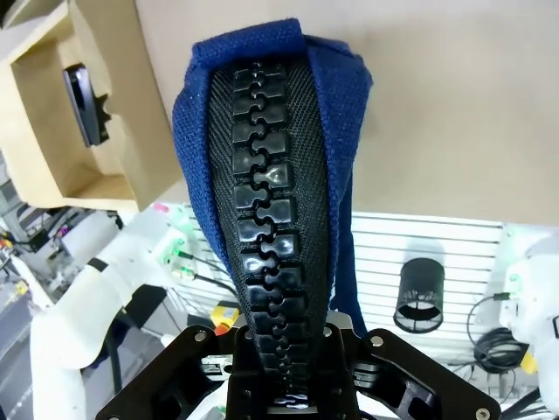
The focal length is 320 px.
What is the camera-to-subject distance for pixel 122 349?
2923 mm

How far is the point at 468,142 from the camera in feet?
0.777

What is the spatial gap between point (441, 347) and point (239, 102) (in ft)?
2.348

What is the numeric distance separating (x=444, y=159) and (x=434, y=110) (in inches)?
1.84

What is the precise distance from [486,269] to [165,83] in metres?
0.544

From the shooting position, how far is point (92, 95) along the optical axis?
13.33 inches

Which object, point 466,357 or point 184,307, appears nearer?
point 466,357

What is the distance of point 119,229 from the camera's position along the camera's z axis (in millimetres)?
2230

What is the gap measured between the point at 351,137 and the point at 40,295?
240.5 cm

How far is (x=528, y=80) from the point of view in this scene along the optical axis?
0.595ft

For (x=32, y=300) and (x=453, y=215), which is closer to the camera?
(x=453, y=215)

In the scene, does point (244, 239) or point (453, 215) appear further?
point (453, 215)

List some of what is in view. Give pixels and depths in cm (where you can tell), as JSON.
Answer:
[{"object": "stapler", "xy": [83, 104], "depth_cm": 34.9}, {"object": "pouch", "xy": [272, 201], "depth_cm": 7.2}, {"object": "box", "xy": [114, 167]}]

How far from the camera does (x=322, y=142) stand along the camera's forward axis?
0.234 feet

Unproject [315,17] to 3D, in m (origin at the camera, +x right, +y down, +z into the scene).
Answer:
(0.031, -0.165, 0.227)

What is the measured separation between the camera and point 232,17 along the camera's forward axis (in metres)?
0.250

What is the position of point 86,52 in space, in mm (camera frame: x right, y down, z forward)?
(-181, -156, 234)

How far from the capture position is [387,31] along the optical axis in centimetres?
21.2
